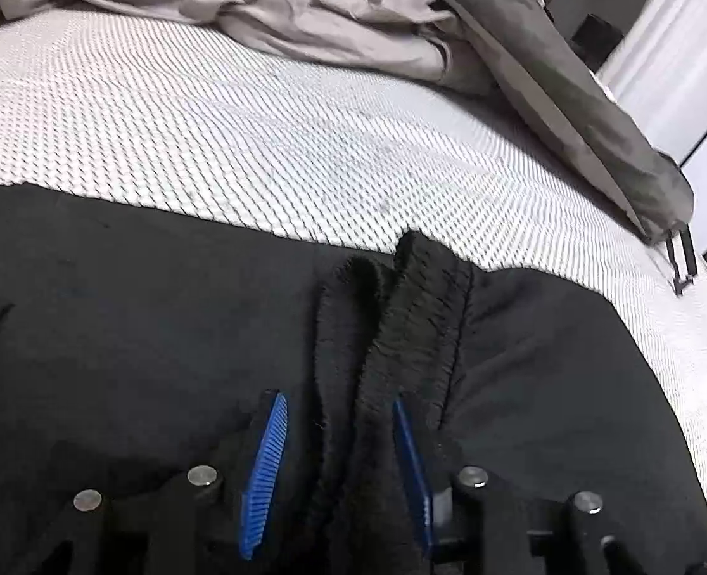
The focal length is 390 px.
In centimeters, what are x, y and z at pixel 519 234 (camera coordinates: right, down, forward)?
(17.5, -5.7, 38.4)

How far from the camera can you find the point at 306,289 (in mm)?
206

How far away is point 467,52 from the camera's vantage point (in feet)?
1.794

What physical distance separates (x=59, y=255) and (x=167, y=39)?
0.390 meters

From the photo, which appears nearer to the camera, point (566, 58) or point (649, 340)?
point (649, 340)

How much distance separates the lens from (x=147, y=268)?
0.583ft

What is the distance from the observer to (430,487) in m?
0.067

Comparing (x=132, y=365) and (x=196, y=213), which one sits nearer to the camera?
(x=132, y=365)

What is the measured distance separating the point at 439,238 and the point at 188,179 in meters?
0.203

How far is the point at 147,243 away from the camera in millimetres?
190

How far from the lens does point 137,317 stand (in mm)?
155

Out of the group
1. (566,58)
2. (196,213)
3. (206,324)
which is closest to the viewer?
(206,324)

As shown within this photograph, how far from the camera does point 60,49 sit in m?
0.303

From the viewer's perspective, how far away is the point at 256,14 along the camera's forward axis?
0.429 m

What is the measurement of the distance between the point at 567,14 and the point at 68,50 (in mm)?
3799

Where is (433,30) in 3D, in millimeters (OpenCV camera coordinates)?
(131, -416, 521)

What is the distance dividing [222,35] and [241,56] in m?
0.079

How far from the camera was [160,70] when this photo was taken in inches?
13.34

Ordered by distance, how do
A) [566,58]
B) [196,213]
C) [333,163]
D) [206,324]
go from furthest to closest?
[566,58]
[333,163]
[196,213]
[206,324]

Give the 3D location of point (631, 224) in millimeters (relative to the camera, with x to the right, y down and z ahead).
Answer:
(537, -130, 606)

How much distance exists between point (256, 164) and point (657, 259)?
2.306 feet

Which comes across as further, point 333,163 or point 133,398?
point 333,163

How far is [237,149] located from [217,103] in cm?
9.0
